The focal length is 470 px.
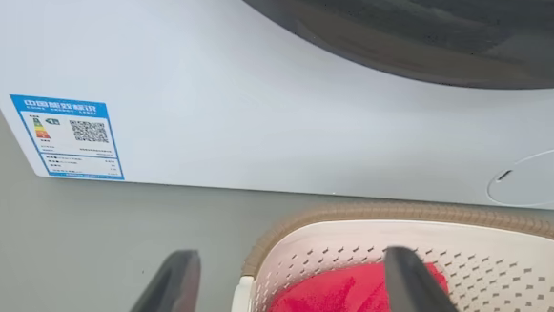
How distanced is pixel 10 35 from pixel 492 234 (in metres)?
0.36

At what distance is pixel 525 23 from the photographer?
246mm

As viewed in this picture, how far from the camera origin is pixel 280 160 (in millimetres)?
400

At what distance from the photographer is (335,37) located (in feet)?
0.83

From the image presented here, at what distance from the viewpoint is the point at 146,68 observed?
0.31 meters

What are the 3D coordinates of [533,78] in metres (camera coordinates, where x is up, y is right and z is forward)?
(0.047, 0.154, 0.277)

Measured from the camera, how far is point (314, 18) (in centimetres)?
24.4

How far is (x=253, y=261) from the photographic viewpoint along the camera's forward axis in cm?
29.2

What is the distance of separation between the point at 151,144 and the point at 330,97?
15.0 cm

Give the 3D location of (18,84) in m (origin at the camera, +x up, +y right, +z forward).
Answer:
(0.048, -0.173, 0.321)

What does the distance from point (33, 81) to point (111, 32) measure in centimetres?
7.7

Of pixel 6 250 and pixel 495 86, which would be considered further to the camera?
pixel 6 250

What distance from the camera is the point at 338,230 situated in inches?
12.98

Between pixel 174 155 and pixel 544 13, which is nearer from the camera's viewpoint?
pixel 544 13

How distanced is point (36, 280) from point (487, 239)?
14.74 inches

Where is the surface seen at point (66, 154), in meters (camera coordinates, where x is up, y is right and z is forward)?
(0.001, -0.174, 0.392)

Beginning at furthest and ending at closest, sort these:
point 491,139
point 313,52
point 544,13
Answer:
point 491,139, point 313,52, point 544,13

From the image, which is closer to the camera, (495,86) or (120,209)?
(495,86)

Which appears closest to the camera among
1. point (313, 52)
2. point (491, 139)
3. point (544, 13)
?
point (544, 13)

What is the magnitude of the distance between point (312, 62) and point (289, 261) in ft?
0.46

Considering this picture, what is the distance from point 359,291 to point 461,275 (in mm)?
117

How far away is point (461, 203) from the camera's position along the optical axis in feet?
1.63

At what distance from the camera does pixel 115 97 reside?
334 mm
